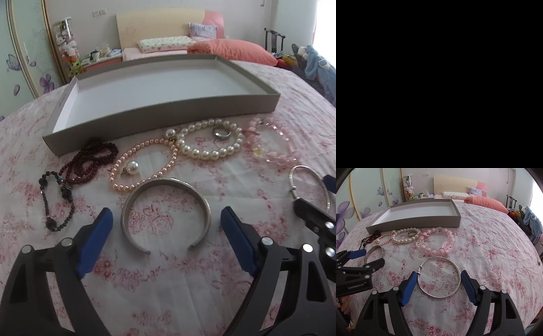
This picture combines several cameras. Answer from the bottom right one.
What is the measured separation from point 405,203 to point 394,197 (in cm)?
165.2

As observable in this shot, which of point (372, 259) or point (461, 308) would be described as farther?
point (372, 259)

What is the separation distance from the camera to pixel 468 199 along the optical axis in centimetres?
105.9

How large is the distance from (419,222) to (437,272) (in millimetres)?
137

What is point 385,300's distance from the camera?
0.183 ft

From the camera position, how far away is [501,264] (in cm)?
12.7

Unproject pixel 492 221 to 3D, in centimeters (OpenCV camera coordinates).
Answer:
(21.3, -12.4, 25.0)

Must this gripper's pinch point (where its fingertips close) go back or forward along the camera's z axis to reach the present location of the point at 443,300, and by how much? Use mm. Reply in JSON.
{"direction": "back", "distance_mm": 32}

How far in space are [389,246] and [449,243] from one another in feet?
0.457

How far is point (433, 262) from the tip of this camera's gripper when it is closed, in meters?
0.024

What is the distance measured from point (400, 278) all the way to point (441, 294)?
71mm

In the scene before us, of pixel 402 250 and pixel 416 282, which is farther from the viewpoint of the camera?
pixel 402 250

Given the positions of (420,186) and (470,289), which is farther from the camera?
(420,186)

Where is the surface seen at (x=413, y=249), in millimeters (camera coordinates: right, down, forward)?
(-53, -5, 158)

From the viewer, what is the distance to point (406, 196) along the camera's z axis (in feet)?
5.418

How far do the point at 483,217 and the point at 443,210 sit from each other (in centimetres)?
16.4

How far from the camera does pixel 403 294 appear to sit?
65 millimetres

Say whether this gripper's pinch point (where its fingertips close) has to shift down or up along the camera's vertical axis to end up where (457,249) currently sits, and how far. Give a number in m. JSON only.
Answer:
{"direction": "up", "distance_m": 0.041}

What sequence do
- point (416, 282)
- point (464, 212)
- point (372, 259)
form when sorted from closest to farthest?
point (416, 282) → point (372, 259) → point (464, 212)

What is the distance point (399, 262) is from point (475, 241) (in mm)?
165

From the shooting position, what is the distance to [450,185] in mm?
1514

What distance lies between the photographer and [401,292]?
67mm

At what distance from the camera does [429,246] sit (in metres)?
0.163

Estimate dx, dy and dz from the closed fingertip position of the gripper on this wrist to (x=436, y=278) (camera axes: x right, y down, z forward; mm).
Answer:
(-5, 5, -11)

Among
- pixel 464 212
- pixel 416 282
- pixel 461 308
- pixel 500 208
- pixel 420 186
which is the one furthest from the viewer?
pixel 420 186

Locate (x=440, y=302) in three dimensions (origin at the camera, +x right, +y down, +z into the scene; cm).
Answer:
(0.1, 7.0, 9.5)

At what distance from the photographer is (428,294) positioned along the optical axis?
4.03 inches
